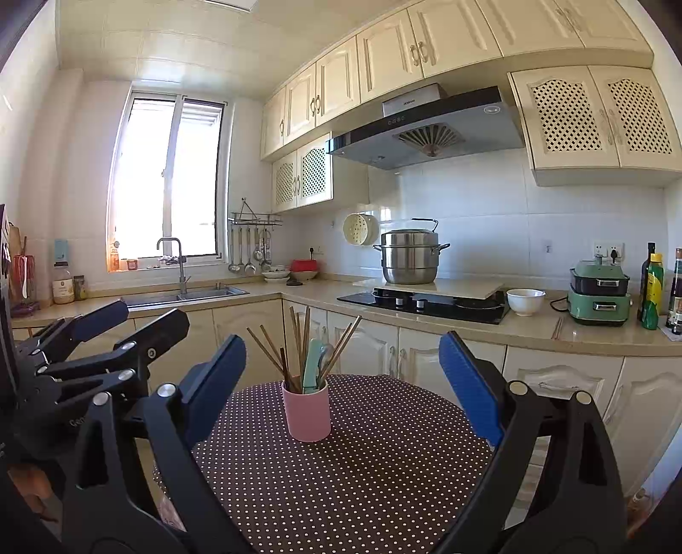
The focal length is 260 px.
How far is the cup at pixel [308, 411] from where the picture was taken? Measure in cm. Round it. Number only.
38
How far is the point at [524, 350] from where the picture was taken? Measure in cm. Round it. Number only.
58
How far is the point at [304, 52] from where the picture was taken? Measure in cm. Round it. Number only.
132
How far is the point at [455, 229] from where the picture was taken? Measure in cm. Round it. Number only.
128
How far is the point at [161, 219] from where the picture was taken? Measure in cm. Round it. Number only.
153
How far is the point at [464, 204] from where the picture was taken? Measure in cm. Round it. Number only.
123
